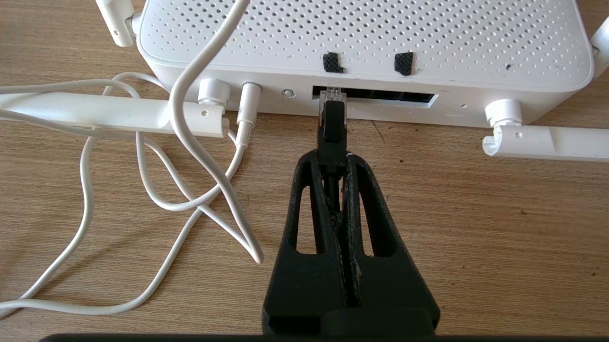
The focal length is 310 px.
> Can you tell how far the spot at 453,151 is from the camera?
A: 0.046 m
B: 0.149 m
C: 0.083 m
B
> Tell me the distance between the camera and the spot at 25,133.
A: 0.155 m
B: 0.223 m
A
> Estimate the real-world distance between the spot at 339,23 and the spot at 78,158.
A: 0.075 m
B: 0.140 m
B
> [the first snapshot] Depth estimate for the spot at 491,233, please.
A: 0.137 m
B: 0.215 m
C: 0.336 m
A
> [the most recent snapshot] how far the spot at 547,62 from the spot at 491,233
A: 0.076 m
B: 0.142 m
A
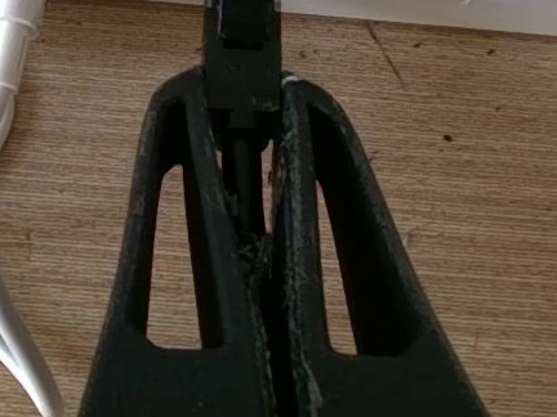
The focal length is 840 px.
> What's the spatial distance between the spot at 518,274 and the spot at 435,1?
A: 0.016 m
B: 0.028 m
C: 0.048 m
C
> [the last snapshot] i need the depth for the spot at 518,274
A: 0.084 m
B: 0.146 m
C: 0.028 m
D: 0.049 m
B
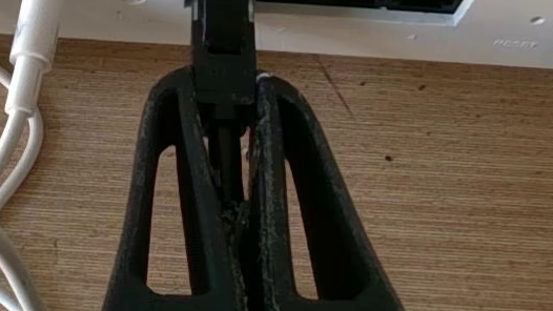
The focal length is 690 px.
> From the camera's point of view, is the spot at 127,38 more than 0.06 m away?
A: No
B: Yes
B
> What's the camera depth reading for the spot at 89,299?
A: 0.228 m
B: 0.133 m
B
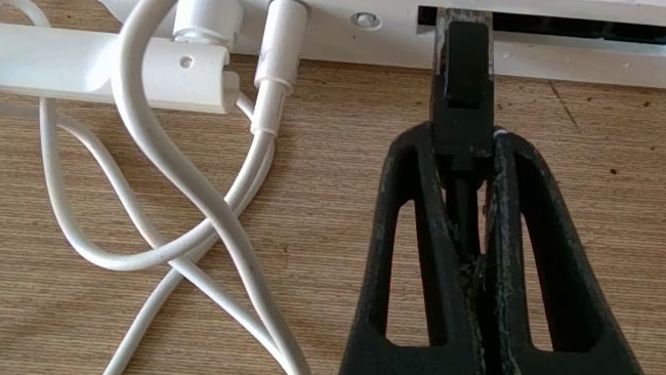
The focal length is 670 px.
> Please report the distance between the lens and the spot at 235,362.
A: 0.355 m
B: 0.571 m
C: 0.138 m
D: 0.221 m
C
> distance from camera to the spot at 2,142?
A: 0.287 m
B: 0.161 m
B
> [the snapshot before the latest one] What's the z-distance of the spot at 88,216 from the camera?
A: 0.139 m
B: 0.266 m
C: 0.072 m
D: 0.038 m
A
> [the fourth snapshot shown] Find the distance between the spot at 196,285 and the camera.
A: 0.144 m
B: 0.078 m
A
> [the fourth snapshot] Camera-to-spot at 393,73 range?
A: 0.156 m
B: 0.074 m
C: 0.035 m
A
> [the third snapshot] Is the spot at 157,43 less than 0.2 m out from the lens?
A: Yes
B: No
A
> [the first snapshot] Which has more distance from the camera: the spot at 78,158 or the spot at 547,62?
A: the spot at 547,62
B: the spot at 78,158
B
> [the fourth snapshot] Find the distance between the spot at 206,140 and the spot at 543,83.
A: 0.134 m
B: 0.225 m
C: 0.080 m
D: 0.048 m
C
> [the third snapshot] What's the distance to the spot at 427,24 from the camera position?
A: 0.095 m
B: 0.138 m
B
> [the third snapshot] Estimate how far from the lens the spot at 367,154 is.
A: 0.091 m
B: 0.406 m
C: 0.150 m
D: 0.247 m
C
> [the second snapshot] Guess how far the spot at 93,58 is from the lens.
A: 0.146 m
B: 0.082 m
A
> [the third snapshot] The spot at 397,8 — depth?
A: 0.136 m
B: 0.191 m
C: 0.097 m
A
